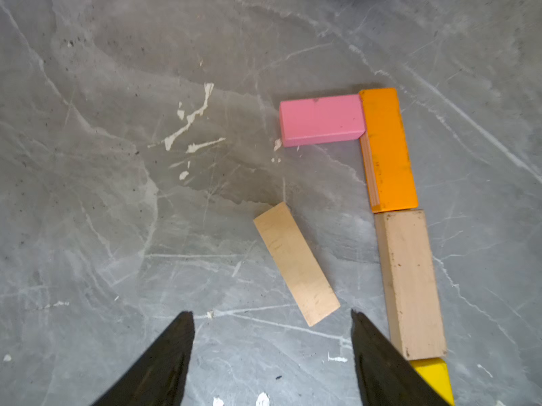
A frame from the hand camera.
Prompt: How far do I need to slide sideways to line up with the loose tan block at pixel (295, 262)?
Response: right: 1.9cm

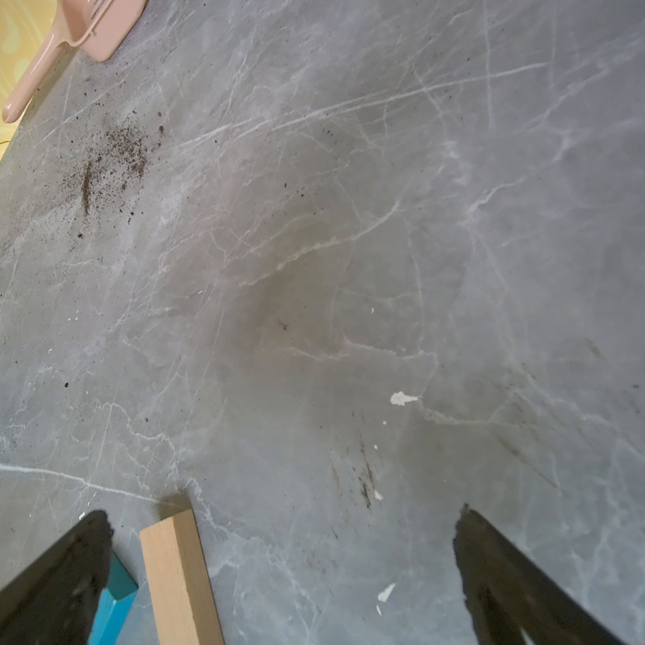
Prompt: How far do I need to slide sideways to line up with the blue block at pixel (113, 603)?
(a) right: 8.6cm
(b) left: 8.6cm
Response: b

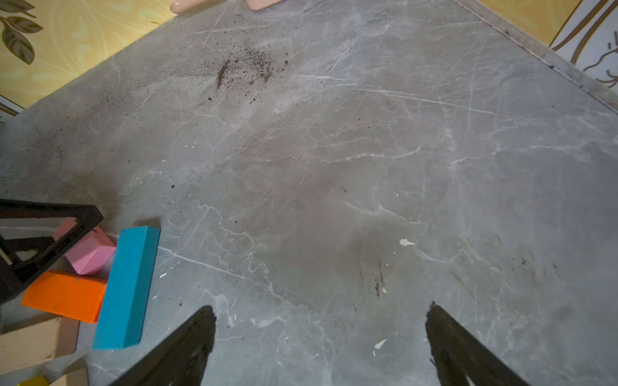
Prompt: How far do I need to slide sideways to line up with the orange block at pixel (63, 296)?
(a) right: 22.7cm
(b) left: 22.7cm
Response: b

